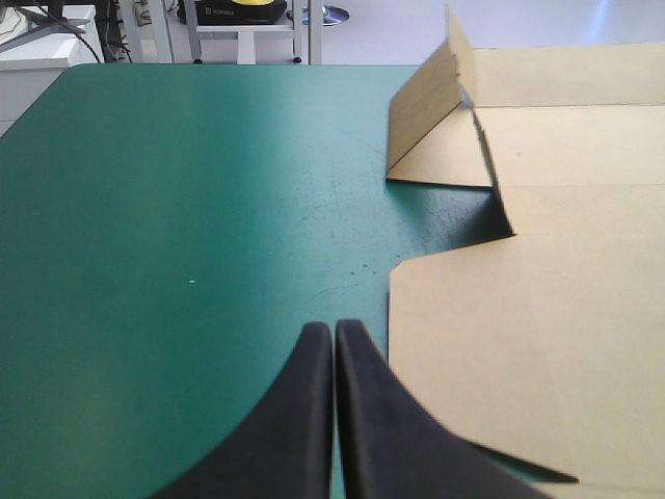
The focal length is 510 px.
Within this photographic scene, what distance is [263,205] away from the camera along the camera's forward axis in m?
0.463

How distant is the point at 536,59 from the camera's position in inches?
25.87

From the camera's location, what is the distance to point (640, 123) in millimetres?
609

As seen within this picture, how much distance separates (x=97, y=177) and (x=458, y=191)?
34.4cm

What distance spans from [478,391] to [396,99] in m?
0.395

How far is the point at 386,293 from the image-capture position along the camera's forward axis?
0.380 meters

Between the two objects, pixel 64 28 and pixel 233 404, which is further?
pixel 64 28

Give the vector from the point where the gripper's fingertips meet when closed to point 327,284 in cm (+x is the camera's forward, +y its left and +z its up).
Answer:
(26.5, 0.2, -1.4)

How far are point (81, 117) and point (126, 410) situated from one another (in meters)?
0.399

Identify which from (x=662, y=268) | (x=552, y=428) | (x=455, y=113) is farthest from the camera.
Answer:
(x=455, y=113)

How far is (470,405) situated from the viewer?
1.013 ft

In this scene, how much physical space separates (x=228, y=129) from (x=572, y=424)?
43.4 centimetres

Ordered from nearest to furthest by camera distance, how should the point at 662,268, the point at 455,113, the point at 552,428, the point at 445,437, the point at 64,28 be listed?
1. the point at 445,437
2. the point at 552,428
3. the point at 662,268
4. the point at 455,113
5. the point at 64,28

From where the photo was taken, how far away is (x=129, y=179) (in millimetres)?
490

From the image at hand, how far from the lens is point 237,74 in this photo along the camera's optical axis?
698 millimetres

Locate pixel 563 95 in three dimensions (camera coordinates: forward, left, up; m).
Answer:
(0.635, -0.288, 0.158)

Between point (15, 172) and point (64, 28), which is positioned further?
point (64, 28)

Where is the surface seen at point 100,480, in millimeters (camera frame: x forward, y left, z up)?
(269, 118, -133)

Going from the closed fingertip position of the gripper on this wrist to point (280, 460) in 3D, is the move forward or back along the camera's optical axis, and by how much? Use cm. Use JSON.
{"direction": "back", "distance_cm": 5.4}

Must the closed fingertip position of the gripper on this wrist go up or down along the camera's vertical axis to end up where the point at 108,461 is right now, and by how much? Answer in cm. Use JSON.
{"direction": "down", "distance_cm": 9.5}

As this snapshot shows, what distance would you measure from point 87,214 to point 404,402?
0.426 meters

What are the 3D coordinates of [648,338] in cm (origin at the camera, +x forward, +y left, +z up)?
(35.4, -21.8, -7.8)

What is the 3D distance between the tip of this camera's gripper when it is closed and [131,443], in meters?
0.217

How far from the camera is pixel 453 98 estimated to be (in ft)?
1.528

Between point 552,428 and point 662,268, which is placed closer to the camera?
point 552,428

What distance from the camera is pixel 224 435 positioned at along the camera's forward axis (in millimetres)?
290

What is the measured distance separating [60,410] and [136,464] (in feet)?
0.200
